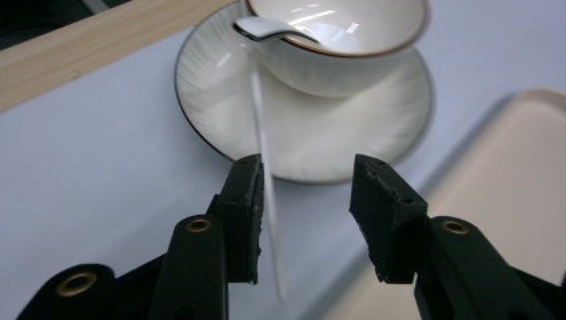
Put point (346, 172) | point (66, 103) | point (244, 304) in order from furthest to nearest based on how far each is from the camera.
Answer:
1. point (66, 103)
2. point (346, 172)
3. point (244, 304)

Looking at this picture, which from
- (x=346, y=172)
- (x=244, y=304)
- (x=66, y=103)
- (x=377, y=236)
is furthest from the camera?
(x=66, y=103)

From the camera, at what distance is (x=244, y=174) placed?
0.09m

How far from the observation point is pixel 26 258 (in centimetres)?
16.6

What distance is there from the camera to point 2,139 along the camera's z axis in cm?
19.9

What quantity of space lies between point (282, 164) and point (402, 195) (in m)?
0.12

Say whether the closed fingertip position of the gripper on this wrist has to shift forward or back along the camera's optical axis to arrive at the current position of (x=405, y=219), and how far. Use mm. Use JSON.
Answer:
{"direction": "back", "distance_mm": 41}

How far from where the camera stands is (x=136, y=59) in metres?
0.24

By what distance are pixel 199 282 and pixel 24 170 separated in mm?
208

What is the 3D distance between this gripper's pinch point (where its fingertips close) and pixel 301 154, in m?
0.09

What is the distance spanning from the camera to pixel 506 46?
11.14 inches

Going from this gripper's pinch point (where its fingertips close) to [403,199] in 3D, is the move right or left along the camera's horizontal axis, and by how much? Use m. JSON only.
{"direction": "right", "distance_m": 0.021}

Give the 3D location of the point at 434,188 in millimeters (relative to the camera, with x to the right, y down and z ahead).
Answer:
(104, 20, 199)

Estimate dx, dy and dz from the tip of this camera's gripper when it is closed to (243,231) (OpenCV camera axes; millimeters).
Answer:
(-20, 11, -40)

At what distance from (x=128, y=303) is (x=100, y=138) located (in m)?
0.18

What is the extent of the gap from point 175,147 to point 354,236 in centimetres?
13.6

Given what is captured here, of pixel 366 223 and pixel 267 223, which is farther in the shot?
pixel 267 223

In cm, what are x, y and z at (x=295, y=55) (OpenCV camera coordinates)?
(0.7, -5.7, 15.8)

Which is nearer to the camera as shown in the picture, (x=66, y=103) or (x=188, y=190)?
(x=188, y=190)

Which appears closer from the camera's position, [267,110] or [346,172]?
[346,172]

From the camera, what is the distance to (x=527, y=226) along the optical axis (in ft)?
0.63

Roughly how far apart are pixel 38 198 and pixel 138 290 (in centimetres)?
17.2

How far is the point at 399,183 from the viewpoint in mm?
82

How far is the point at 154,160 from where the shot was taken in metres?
0.20

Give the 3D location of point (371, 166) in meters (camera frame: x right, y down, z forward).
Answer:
(0.028, 0.002, 0.092)

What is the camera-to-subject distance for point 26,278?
162 mm

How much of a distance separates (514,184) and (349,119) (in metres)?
0.13
